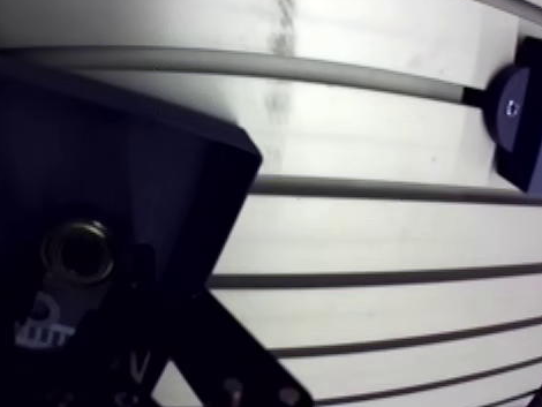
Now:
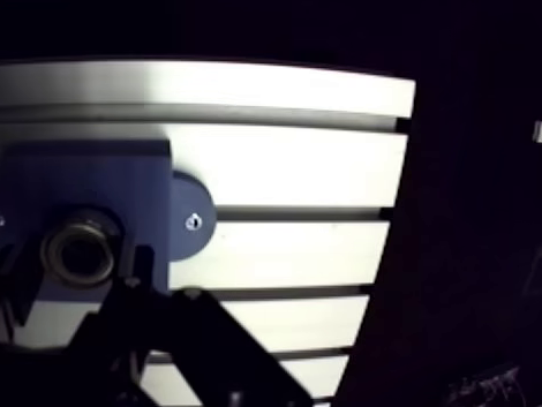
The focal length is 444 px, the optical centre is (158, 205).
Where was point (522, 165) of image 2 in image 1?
out of view
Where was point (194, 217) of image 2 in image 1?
out of view
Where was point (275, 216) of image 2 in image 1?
out of view
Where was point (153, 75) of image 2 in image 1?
out of view
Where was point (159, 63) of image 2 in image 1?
out of view
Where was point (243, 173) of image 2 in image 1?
out of view
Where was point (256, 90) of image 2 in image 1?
out of view
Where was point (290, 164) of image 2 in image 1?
out of view
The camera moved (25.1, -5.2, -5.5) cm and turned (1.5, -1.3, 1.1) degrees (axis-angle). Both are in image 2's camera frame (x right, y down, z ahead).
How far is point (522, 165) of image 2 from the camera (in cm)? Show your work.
In image 1: out of view, so can't triangulate
Estimated depth ≈ 113.2 cm
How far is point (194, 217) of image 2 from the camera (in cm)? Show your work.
In image 1: out of view, so can't triangulate
Estimated depth ≈ 20.9 cm
